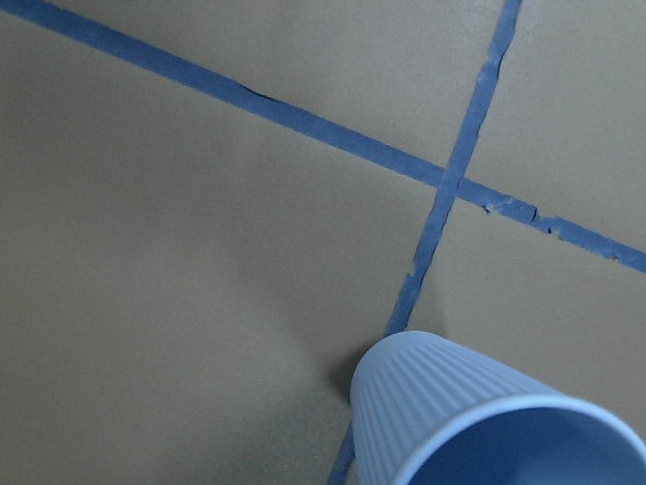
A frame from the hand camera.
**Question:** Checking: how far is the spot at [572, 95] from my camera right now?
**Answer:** 25.2 cm

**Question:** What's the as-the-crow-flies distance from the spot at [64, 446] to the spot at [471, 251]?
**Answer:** 20.0 cm

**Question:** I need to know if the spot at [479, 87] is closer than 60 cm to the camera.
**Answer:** yes

